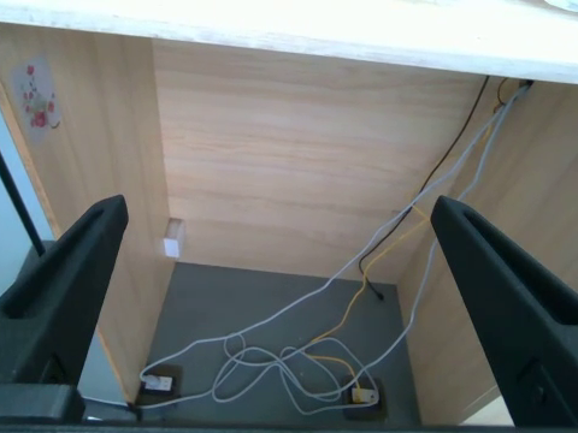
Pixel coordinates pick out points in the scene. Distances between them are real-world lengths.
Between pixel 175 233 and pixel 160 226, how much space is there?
0.243ft

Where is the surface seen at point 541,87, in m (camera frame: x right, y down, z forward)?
(0.478, -0.247, 0.818)

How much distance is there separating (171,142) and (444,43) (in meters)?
0.805

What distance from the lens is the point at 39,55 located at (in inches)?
17.19

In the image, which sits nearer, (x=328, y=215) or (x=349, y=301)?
(x=328, y=215)

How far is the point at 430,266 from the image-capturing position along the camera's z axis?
115.6cm

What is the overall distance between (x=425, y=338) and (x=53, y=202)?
3.294ft

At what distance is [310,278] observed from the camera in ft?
4.444

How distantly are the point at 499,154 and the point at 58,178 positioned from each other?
2.832 feet

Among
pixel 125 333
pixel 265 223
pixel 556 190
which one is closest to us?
pixel 556 190

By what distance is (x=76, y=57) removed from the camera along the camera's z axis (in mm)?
521

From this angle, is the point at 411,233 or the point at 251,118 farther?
the point at 411,233

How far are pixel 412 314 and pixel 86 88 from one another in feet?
3.456

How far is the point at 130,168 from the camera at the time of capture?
781 mm

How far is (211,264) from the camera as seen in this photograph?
4.392 feet

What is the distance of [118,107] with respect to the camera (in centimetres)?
68.6

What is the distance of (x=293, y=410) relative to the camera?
1076 millimetres

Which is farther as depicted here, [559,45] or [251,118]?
[251,118]

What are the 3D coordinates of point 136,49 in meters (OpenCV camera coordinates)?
(-0.292, -0.318, 0.748)

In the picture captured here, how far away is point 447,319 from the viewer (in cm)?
105.0

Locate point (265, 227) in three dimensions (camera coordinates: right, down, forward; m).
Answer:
(-0.075, 0.037, 1.212)

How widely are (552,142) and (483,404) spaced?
54.5cm

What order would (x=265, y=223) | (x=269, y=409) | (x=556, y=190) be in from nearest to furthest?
(x=556, y=190)
(x=269, y=409)
(x=265, y=223)
